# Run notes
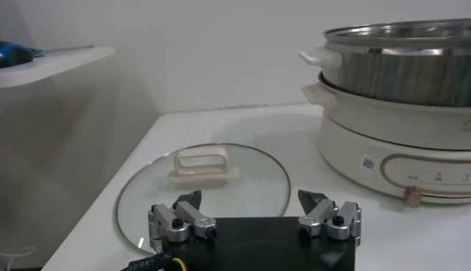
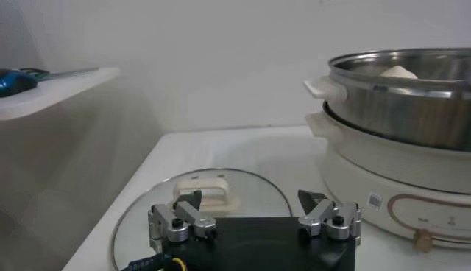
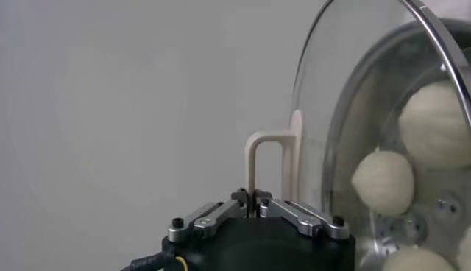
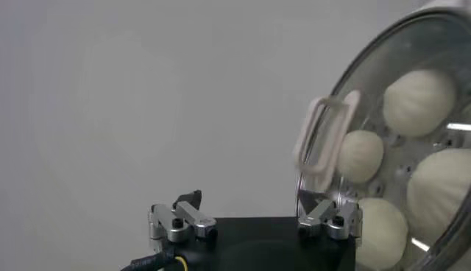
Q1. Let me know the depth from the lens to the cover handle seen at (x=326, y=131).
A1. 389 mm

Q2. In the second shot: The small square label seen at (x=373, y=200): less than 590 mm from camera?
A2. yep

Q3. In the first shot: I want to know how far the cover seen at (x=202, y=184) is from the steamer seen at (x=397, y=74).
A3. 319 mm

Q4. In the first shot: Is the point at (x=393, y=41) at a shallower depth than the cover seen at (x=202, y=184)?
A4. yep

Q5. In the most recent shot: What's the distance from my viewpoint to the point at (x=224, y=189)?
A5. 586 mm

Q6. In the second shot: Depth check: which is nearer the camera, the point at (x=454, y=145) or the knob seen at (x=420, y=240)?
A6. the point at (x=454, y=145)

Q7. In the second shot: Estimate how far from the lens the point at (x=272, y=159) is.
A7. 553 mm

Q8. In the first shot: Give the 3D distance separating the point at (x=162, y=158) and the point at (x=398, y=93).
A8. 423 mm

